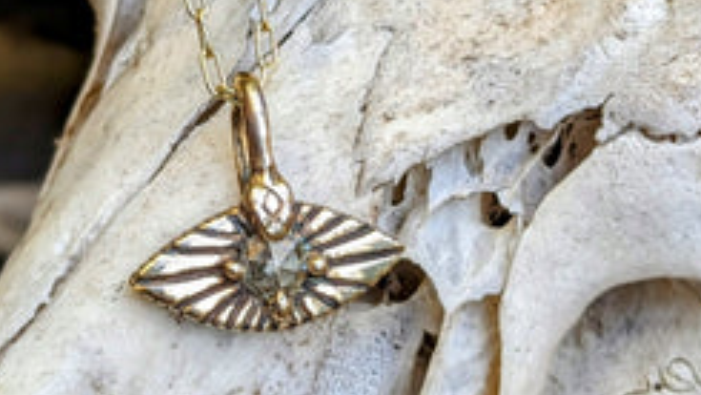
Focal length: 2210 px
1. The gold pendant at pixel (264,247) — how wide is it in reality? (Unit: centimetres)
1.8 centimeters
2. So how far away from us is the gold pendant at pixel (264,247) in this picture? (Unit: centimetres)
15.5 centimeters
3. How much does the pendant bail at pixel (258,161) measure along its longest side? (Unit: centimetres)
1.2 centimeters
